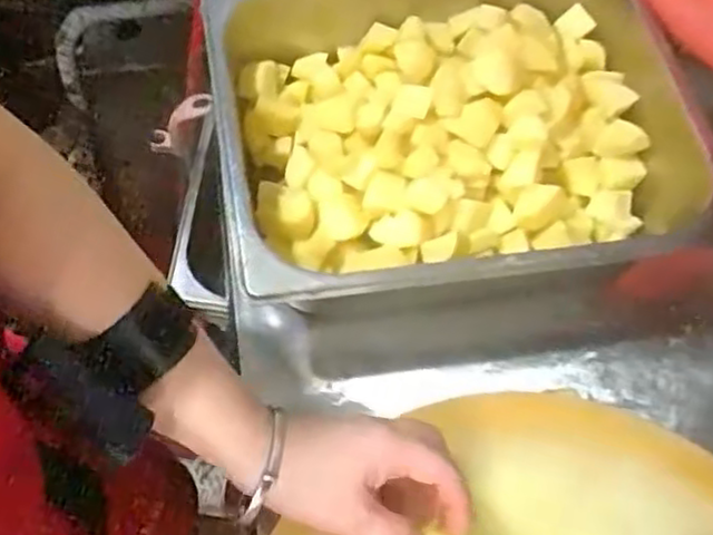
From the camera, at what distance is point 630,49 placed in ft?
1.870

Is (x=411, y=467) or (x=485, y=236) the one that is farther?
(x=485, y=236)

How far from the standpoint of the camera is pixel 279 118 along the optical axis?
55.6 cm

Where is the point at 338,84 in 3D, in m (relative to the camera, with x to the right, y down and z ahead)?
(-0.015, -0.137, 0.577)

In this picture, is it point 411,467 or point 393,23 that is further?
point 393,23

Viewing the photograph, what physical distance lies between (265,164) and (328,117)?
5.7cm

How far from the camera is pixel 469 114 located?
0.542 metres

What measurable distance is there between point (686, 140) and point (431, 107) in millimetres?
164

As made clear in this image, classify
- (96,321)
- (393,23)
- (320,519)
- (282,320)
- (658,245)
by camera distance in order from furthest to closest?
(393,23) → (282,320) → (658,245) → (320,519) → (96,321)

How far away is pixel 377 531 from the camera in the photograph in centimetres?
38.6

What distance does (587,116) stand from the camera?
56.8cm

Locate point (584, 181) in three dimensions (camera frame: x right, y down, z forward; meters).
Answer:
(0.154, -0.060, 0.561)

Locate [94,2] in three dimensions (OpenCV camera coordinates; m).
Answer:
(-0.432, -0.437, 1.219)

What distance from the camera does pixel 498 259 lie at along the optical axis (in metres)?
0.466

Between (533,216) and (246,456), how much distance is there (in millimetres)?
273

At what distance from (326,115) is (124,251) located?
25.1 cm

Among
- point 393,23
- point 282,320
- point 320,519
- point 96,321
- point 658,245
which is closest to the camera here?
point 96,321

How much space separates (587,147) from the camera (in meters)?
0.571

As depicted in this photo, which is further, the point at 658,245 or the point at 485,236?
the point at 485,236

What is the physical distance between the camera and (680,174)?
1.791ft

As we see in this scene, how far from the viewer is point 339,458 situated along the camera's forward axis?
383 mm

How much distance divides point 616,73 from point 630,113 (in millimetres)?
32

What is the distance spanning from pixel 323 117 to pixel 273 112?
37 mm
